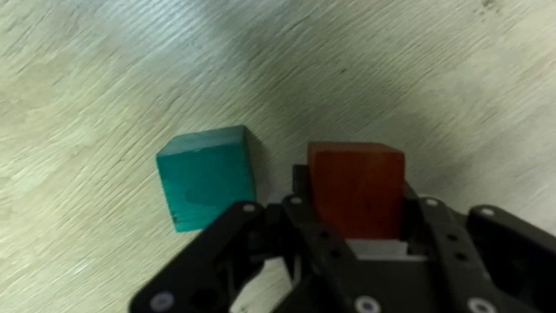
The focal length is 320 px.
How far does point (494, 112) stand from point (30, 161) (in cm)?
34.2

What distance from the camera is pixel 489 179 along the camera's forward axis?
0.260 m

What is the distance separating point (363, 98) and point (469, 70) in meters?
0.080

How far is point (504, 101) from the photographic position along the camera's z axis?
24.2cm

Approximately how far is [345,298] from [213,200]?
125mm

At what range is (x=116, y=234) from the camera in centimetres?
24.7

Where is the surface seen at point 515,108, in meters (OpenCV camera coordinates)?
(0.181, -0.038, 0.245)

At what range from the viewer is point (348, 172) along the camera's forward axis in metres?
0.142

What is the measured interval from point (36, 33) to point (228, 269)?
207 mm

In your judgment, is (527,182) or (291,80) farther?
(527,182)

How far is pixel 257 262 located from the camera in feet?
0.396

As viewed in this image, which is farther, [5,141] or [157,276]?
[5,141]

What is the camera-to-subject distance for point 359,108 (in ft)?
0.767

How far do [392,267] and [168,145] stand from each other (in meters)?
0.152

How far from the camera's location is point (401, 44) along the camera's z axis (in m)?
0.225

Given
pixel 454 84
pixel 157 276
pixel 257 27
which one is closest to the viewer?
pixel 157 276

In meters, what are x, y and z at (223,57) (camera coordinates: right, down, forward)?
(-0.038, -0.068, 0.216)

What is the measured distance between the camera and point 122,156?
0.753ft

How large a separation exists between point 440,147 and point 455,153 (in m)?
0.014

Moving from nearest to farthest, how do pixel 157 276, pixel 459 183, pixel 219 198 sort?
pixel 157 276
pixel 219 198
pixel 459 183

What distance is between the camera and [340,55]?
22.2cm

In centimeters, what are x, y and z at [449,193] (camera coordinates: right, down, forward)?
(13.9, 2.9, 26.0)

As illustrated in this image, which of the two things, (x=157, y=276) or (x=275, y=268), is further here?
(x=275, y=268)
